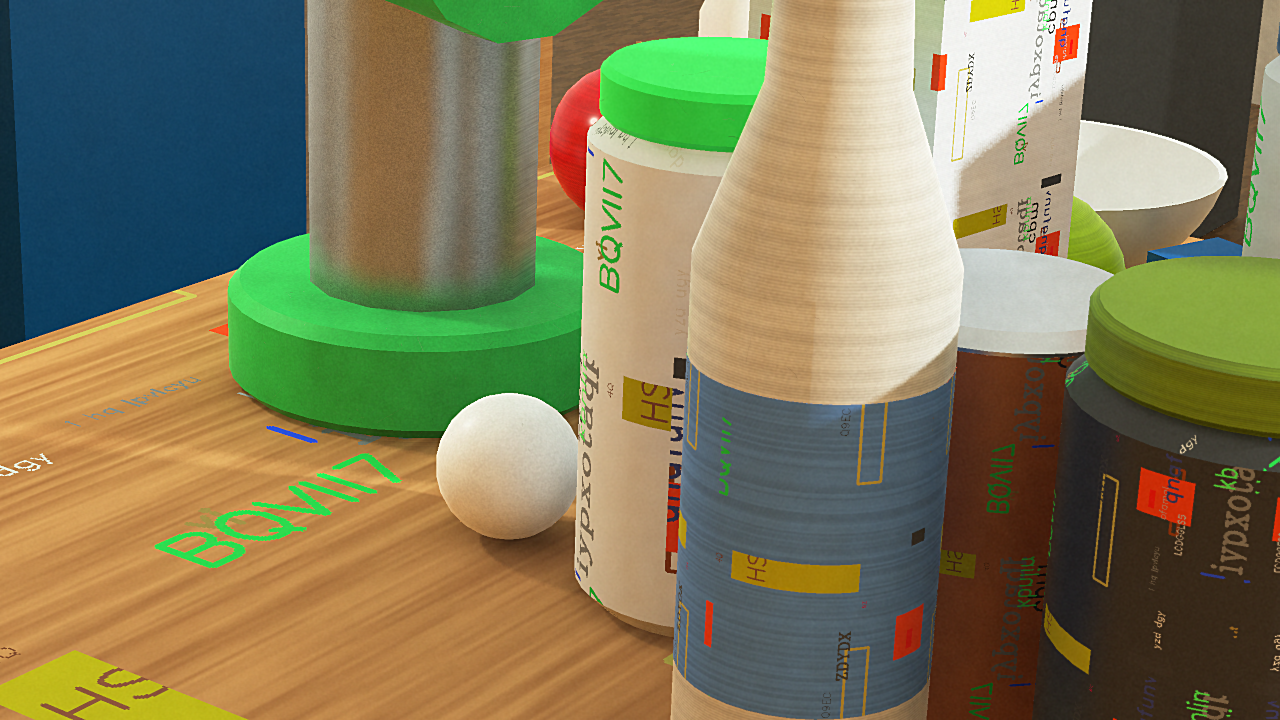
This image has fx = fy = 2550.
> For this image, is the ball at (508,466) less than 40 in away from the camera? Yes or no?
yes
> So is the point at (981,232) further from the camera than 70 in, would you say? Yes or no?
no
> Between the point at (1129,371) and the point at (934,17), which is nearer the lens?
the point at (1129,371)
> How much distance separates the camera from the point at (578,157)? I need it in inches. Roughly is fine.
40 in
